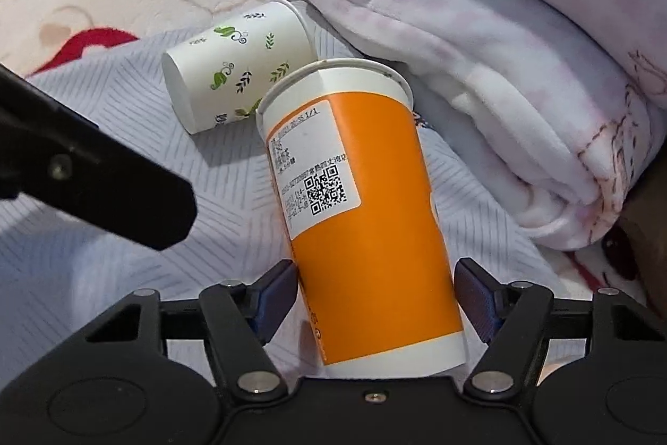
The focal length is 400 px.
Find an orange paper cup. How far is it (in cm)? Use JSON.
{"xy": [369, 212], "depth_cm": 13.2}
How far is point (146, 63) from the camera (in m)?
0.231
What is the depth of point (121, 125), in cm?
20.1
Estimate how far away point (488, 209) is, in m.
0.246
